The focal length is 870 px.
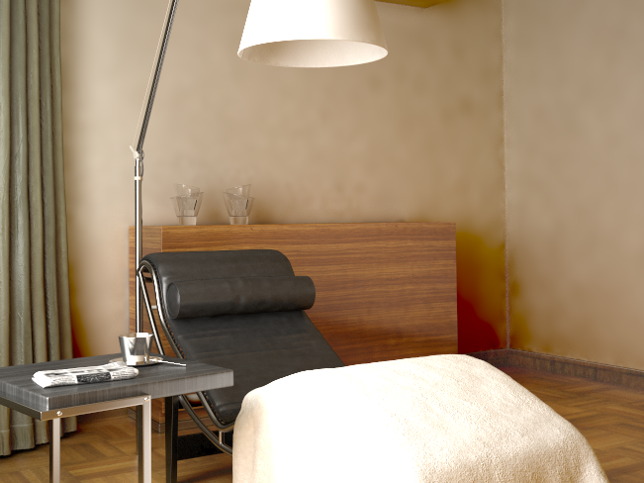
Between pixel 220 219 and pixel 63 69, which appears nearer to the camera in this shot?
pixel 63 69

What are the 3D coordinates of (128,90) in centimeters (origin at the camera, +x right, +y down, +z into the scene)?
(-93, -73, 419)

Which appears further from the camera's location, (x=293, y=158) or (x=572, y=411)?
(x=293, y=158)

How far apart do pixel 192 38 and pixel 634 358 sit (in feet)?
9.43

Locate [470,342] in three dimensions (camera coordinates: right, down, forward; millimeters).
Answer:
(903, 614, 5347)

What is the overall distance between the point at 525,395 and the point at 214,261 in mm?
1406

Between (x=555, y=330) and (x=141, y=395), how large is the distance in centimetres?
352

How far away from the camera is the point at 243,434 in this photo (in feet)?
8.32

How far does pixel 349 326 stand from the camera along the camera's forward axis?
435cm

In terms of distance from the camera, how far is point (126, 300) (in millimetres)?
4204

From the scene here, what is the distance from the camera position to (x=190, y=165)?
436 centimetres

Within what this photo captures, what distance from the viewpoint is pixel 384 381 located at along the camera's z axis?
2.31 metres

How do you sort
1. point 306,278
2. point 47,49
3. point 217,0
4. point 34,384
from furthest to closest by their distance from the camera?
point 217,0 > point 47,49 > point 306,278 > point 34,384

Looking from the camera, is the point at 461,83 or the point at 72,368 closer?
the point at 72,368

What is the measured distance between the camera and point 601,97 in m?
4.82

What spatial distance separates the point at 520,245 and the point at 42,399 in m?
3.84

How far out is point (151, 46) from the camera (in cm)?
424

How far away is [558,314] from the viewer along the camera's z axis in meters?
5.15

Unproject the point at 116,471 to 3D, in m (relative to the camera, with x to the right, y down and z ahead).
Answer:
(-0.76, 0.84, 3.28)

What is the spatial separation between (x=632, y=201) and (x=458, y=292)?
1172 millimetres

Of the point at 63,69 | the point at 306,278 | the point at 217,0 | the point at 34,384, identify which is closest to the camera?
the point at 34,384

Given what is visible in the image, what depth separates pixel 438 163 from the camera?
5203 millimetres

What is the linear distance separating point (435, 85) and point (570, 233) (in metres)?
1.17
